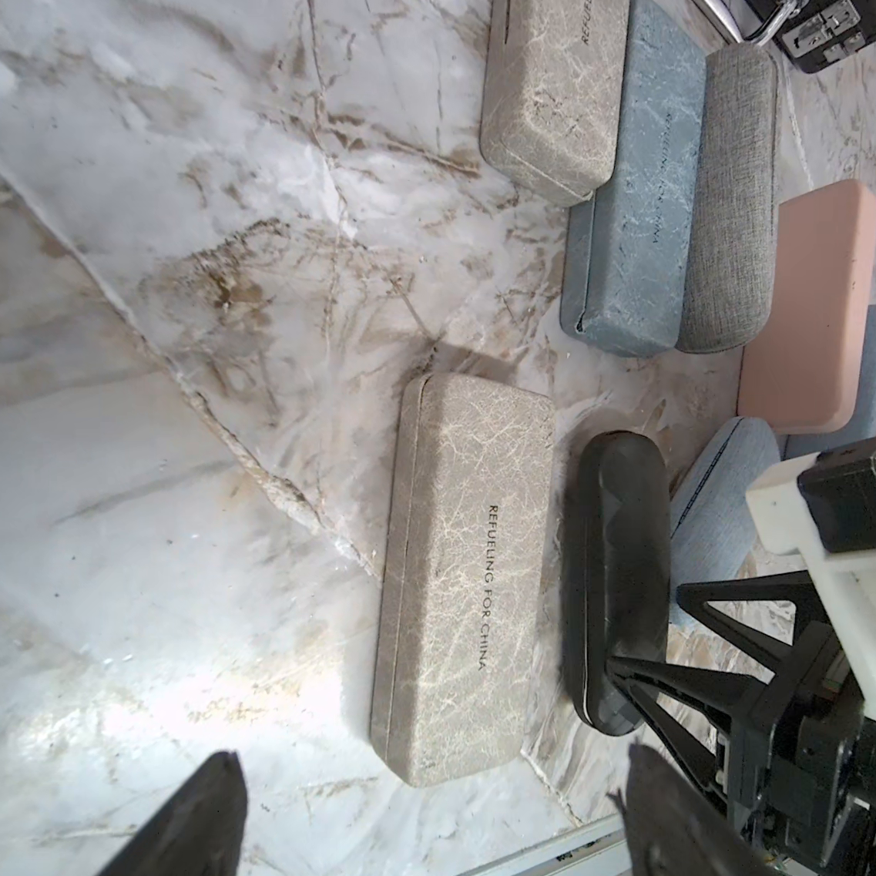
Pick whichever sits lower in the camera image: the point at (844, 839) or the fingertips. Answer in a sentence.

In the camera image, the point at (844, 839) appears lower than the fingertips.

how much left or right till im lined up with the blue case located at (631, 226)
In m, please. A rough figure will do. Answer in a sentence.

The off-center distance of the blue case located at (631, 226) from the gripper centerline is 0.10 metres to the right.

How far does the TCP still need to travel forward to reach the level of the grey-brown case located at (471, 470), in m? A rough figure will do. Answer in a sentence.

The gripper's remaining advance to be level with the grey-brown case located at (471, 470) is 0.13 metres.

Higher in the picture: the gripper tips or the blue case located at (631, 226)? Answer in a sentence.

In the picture, the blue case located at (631, 226) appears higher than the gripper tips.

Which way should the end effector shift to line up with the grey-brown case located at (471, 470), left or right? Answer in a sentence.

In this image, the grey-brown case located at (471, 470) sits on the gripper's right.

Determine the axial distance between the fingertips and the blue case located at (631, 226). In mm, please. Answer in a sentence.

Looking down the gripper's axis, the fingertips are behind the blue case located at (631, 226) by 227 millimetres.

